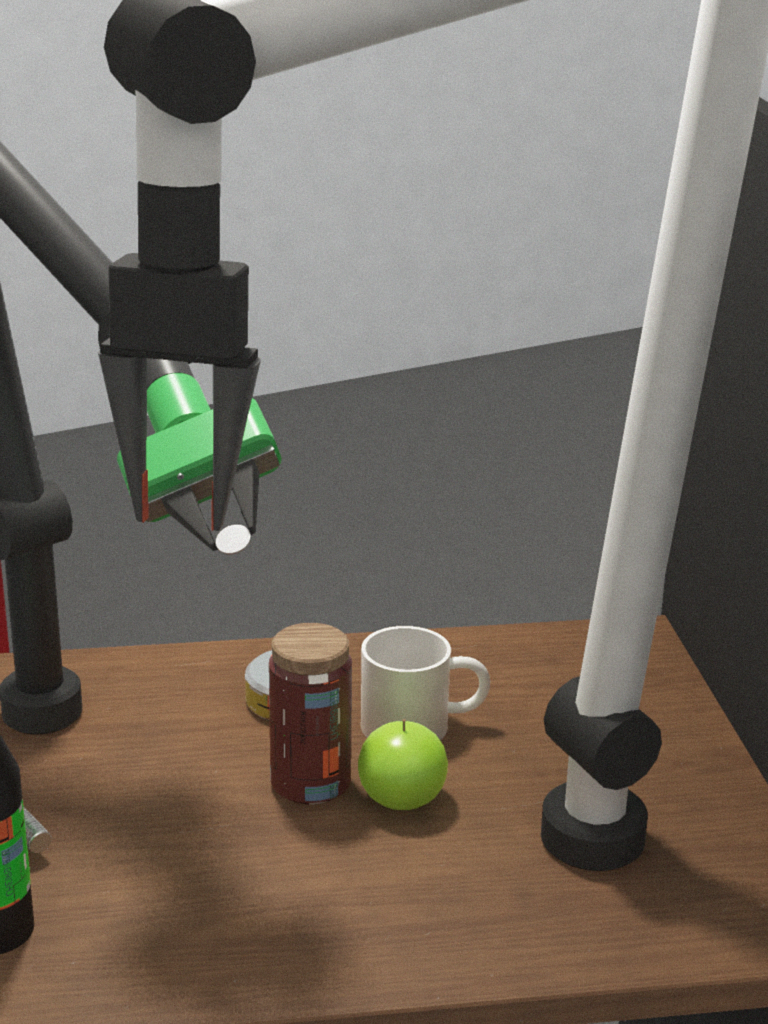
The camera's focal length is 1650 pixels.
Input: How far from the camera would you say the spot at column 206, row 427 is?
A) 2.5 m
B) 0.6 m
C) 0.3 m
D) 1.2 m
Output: D
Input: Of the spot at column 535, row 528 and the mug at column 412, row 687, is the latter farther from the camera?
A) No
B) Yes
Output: A
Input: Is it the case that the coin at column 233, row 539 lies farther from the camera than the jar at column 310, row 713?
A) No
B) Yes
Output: A
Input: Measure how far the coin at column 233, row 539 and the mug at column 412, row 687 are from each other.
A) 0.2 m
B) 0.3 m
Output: B
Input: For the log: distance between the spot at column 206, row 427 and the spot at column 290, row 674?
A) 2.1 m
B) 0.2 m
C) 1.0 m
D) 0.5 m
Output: B
